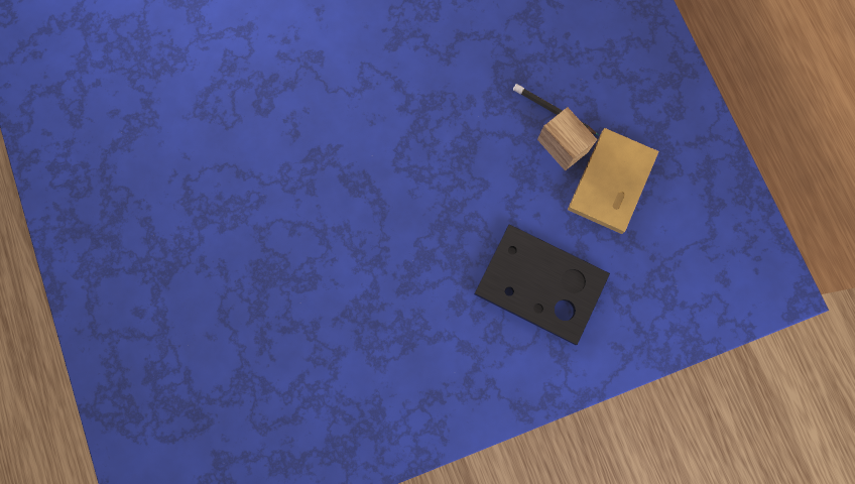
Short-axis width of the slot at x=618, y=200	1cm
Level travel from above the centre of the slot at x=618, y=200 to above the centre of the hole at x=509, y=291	18cm
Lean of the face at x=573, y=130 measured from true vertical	90°
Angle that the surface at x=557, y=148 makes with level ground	89°
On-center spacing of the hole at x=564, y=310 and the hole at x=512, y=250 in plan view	10cm
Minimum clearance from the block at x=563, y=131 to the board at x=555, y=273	10cm
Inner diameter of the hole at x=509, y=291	1cm
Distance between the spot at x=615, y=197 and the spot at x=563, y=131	11cm
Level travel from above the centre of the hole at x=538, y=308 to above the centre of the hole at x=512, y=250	8cm
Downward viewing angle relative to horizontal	79°
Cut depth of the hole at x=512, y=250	1cm
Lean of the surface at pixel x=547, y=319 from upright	90°
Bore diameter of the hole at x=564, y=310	3cm
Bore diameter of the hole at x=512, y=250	1cm
